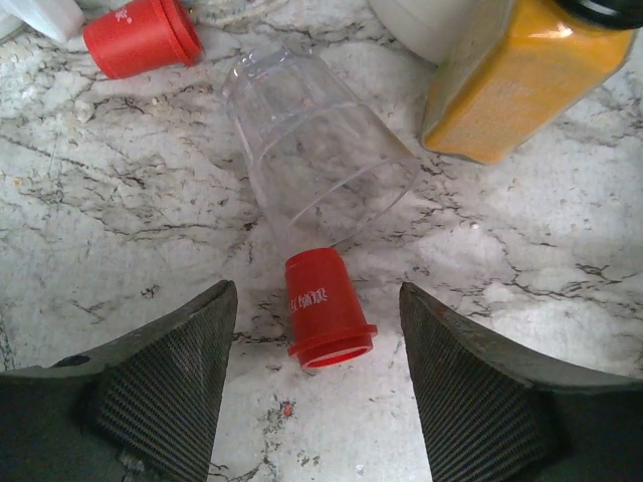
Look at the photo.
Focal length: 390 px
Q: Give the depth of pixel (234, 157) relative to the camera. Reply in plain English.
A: The range from the camera to pixel (234, 157) is 189 millimetres.
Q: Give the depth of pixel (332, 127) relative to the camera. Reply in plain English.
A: The range from the camera to pixel (332, 127) is 139 millimetres.
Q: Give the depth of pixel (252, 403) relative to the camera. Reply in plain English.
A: The range from the camera to pixel (252, 403) is 167 millimetres.
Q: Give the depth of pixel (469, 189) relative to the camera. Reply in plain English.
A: The range from the camera to pixel (469, 189) is 198 millimetres.
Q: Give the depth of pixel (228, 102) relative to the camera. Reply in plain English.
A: The range from the camera to pixel (228, 102) is 163 millimetres.
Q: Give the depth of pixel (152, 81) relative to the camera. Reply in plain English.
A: The range from the camera to pixel (152, 81) is 193 millimetres.
